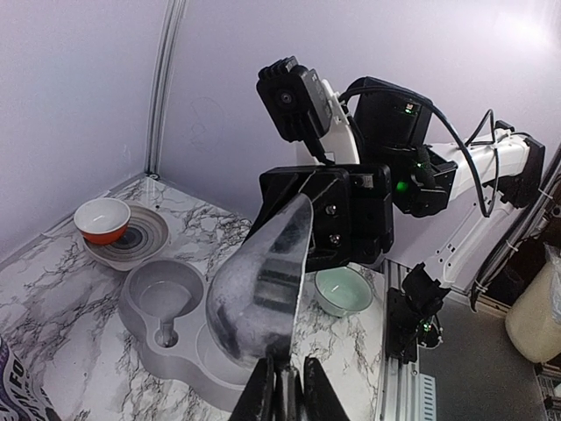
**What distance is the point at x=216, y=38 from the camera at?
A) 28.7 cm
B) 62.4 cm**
B

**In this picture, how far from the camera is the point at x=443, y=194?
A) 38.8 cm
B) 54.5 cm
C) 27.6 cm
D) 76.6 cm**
C

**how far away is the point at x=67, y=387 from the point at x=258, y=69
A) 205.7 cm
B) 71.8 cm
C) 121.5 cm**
B

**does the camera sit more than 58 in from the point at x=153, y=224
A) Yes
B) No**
B

